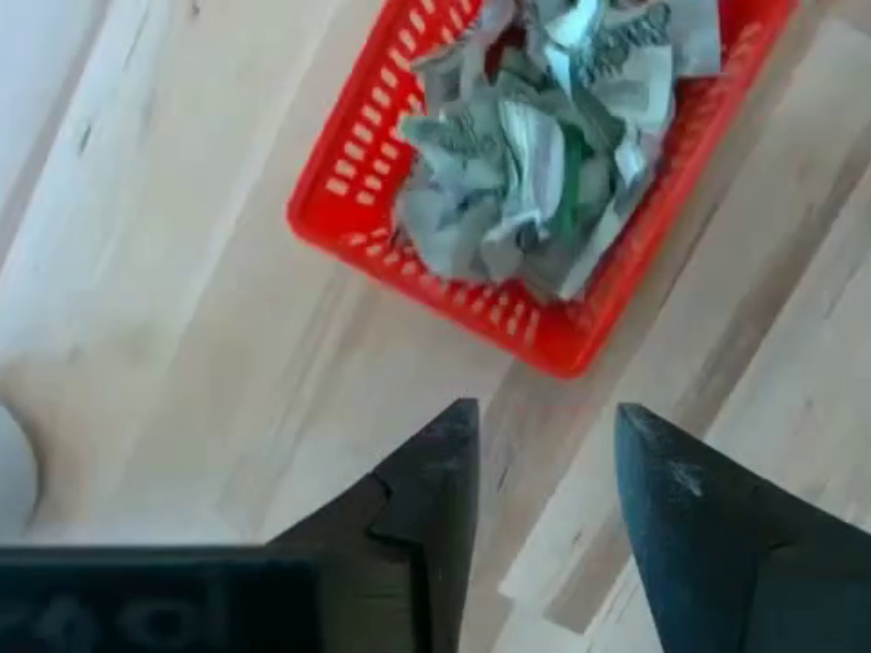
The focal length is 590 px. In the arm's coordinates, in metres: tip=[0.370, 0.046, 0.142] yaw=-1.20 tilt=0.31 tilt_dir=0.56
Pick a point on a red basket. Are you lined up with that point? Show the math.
Red basket: at (552, 334)
Going straight down, the gripper lands at: (549, 378)
Error right in the picture: about 0.001 m
Error up in the picture: about 0.014 m
Picture right, in the arm's axes = (cos(yaw), sin(yaw)) = (cos(-1.20), sin(-1.20)) = (0.362, -0.932)
Picture up, in the arm's axes = (-sin(yaw), cos(yaw)) = (0.932, 0.362)
Move = error right * picture right + error up * picture up = 0.001 * (0.362, -0.932) + 0.014 * (0.932, 0.362) = (0.013, 0.004) m
Target = tip + move = (0.370, 0.046) + (0.013, 0.004) = (0.383, 0.050) m
Distance to move = sqrt(0.013^2 + 0.004^2) = 0.014 m
Lined up (within 0.02 m)? 0.014 < 0.02, so yes
